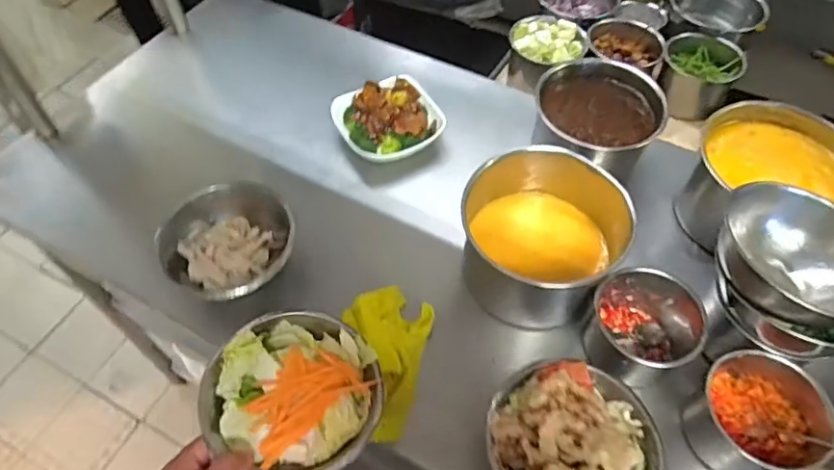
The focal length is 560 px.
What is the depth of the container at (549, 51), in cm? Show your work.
Edges: (510, 52), (586, 52)
True size ≈ 14.6 cm
Size in the image = 586 − 510 = 76 px
Depth = focal length × true size / size in the image = 560 × 14.6 / 76 = 107.6 cm
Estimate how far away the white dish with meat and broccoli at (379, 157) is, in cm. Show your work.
Edges: (342, 137), (436, 103)
True size ≈ 15.4 cm
Size in the image = √((436 − 342)² + (137 − 103)²) = 100 px
Depth = focal length × true size / size in the image = 560 × 15.4 / 100 = 86.2 cm
